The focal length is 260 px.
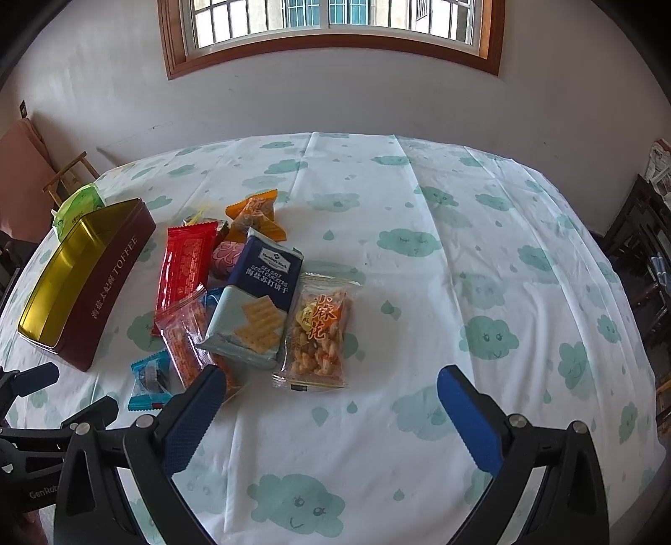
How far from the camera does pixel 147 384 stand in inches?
5.91

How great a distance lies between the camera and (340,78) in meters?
0.82

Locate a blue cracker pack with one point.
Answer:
[256, 302]

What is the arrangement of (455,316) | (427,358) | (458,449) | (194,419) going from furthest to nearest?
(455,316)
(427,358)
(458,449)
(194,419)

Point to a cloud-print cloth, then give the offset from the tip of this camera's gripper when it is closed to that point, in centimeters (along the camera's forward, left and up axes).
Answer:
(482, 293), offset (9.5, -14.9, 3.2)

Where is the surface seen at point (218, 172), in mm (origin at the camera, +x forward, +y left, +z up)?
(387, 197, 206)

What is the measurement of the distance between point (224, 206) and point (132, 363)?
23.1 centimetres

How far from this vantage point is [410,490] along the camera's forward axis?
0.13 metres

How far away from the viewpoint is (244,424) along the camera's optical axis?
0.16m

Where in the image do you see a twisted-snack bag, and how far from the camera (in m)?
(320, 330), 0.182 m

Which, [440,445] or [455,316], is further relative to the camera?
[455,316]

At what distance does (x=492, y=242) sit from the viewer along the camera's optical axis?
0.27 meters

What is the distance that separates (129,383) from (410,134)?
1.26m

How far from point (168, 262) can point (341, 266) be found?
169 millimetres

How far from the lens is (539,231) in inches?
11.39

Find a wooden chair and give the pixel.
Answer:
(67, 176)

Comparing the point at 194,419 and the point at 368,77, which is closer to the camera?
the point at 194,419

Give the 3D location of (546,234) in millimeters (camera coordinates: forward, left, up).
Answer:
(287, -331, 85)

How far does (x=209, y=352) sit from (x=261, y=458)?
8.4cm

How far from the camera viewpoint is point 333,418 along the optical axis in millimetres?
163

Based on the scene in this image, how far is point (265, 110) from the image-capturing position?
0.94m
